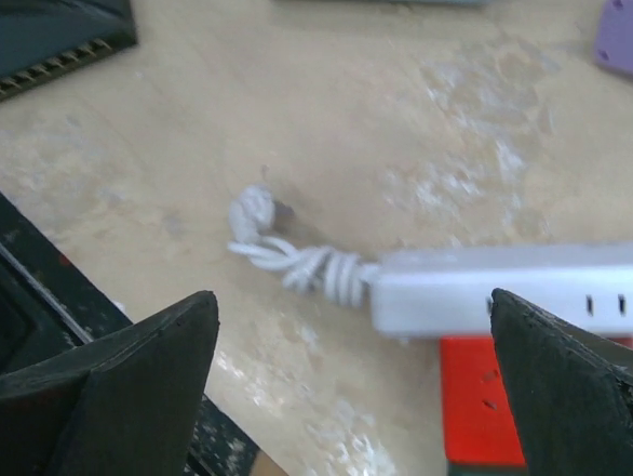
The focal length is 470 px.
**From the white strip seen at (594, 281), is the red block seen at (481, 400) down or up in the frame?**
Down.

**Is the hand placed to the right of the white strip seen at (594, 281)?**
No.

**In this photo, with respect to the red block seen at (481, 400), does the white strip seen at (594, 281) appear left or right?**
Right.

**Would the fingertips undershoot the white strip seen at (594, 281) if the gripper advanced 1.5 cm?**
Yes.

